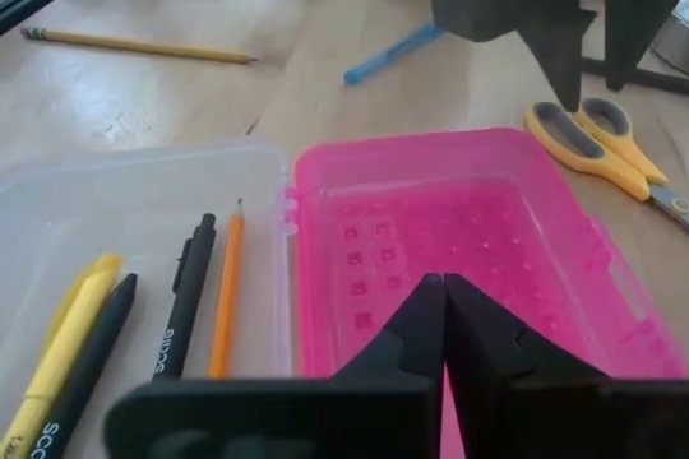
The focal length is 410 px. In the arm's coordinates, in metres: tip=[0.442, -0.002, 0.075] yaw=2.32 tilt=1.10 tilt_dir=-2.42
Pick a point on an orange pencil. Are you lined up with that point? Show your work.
Orange pencil: at (229, 287)
Where the gripper would land if it went straight down: (424, 403)
Error right in the image ≈ -0.089 m
Error up in the image ≈ 0.048 m
Image right, in the arm's axes = (cos(yaw), sin(yaw)) = (cos(2.32), sin(2.32)) = (-0.681, 0.732)
Image up, in the arm's axes = (-sin(yaw), cos(yaw)) = (-0.732, -0.681)
Move = error right × image right + error up × image up = -0.089 × (-0.681, 0.732) + 0.048 × (-0.732, -0.681) = (0.025, -0.098) m
Target = tip + move = (0.442, -0.002) + (0.025, -0.098) = (0.467, -0.100) m
Length of the move = √(0.025² + (-0.098)²) = 0.101 m
Lined up (within 0.02 m)? 0.101 ≥ 0.02, so no
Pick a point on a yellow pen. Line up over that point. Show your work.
Yellow pen: at (58, 333)
Where the gripper would land if it went straight down: (424, 403)
Error right in the image ≈ -0.148 m
Error up in the image ≈ 0.020 m
Image right, in the arm's axes = (cos(yaw), sin(yaw)) = (cos(2.32), sin(2.32)) = (-0.681, 0.732)
Image up, in the arm's axes = (-sin(yaw), cos(yaw)) = (-0.732, -0.681)
Move = error right × image right + error up × image up = -0.148 × (-0.681, 0.732) + 0.020 × (-0.732, -0.681) = (0.086, -0.122) m
Target = tip + move = (0.442, -0.002) + (0.086, -0.122) = (0.528, -0.124) m
Length of the move = √(0.086² + (-0.122)²) = 0.149 m
Lined up before the move (within 0.02 m)? 0.149 ≥ 0.02, so no
